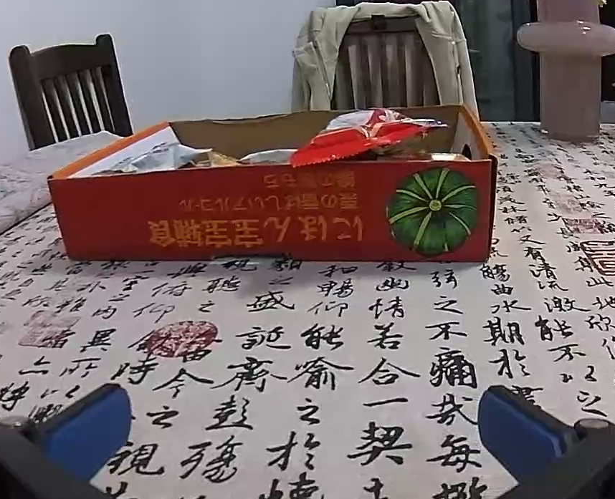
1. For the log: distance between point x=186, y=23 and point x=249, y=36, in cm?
25.2 cm
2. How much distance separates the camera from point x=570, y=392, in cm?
20.9 cm
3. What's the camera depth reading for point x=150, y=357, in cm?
27.2 cm
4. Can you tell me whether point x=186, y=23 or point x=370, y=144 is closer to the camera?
Point x=370, y=144
